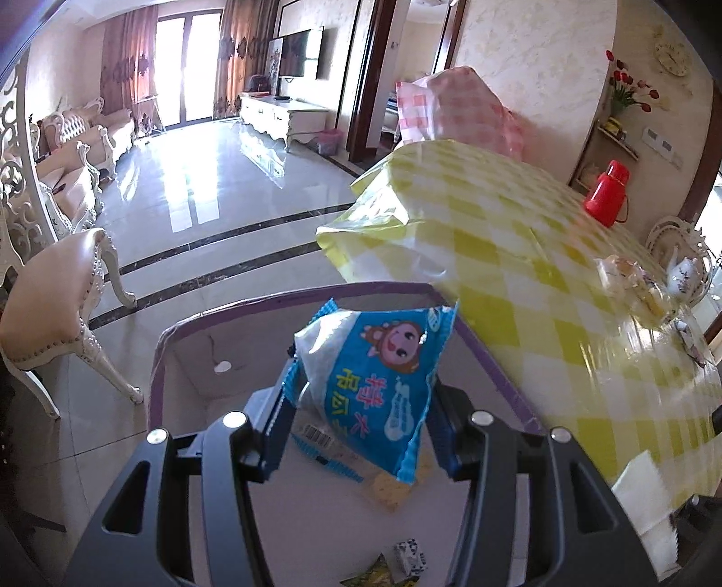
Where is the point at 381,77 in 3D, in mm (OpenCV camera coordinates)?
(200, -2144, 2086)

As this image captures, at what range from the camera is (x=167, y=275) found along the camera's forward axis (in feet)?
4.013

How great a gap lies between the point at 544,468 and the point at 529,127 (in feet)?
5.873

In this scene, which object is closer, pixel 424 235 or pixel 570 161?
pixel 424 235

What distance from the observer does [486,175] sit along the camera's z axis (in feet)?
1.881

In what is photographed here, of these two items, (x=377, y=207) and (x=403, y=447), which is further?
(x=377, y=207)

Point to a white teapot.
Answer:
(686, 270)

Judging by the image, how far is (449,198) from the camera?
398 millimetres

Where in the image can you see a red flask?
(605, 192)

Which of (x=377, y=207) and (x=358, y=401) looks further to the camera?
(x=377, y=207)

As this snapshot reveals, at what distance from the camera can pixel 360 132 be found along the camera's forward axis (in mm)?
2493

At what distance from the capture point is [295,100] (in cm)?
300.8

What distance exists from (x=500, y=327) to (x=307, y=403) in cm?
19.2

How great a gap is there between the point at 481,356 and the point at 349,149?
2901 mm

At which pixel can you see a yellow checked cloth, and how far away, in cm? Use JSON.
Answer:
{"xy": [541, 270], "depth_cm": 30.6}

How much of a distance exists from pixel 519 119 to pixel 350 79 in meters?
1.844

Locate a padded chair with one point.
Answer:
(59, 307)

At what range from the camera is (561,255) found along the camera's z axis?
0.361 meters

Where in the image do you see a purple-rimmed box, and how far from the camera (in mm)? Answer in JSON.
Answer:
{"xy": [189, 334], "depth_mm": 186}

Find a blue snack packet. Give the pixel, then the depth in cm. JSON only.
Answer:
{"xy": [384, 361], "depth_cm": 9.4}

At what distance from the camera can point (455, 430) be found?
0.075 metres

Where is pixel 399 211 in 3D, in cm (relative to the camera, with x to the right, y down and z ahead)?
(5.0, -11.1, 34.5)

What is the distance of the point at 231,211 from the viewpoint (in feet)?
5.632
